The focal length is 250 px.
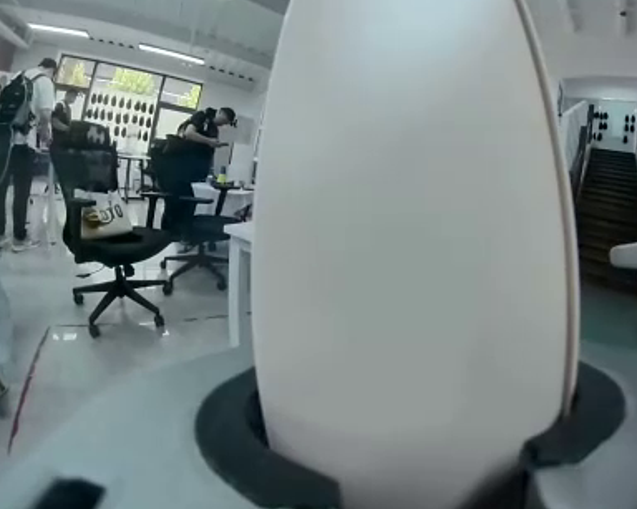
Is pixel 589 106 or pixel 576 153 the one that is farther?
pixel 589 106

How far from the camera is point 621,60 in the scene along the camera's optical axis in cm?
193.1

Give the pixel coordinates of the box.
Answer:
(407, 218)

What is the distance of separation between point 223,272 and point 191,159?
99.5cm

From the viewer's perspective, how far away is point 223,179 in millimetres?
2525

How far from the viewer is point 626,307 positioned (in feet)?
4.235

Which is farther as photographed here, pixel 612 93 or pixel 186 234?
pixel 612 93

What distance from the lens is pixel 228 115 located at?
2.623 meters

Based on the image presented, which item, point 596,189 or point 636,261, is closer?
point 636,261

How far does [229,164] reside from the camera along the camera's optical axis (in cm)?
545.0

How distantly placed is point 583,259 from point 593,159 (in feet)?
14.603

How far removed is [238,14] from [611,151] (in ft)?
30.936

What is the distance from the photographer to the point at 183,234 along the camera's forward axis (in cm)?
185.9

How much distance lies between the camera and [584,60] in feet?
9.131

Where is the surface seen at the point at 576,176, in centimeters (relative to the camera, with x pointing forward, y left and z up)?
(266.7, -438.1, 120.9)

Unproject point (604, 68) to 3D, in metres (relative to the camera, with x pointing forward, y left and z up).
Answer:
(2.424, -6.977, 4.630)

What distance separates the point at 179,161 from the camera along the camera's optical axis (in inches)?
76.71

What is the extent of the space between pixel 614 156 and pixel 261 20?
8721mm
